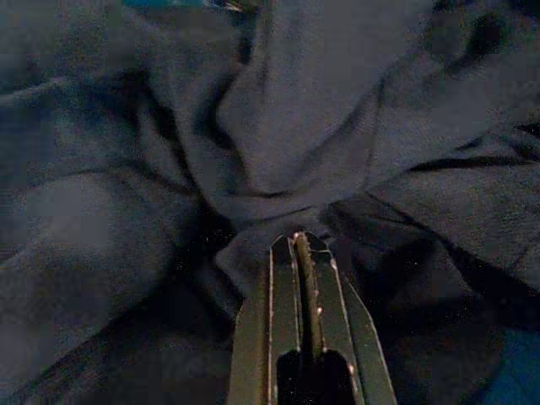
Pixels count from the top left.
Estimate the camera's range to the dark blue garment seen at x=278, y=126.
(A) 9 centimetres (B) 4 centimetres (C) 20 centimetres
(A) 9 centimetres
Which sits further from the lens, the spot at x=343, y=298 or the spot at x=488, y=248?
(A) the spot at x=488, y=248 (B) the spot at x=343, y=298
(A) the spot at x=488, y=248
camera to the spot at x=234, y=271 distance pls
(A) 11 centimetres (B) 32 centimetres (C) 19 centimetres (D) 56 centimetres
(A) 11 centimetres
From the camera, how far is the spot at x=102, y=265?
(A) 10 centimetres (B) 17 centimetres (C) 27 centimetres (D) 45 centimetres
(A) 10 centimetres
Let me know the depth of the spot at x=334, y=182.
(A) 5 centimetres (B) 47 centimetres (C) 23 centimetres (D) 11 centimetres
(D) 11 centimetres
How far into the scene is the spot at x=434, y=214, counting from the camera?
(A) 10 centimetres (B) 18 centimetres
(A) 10 centimetres
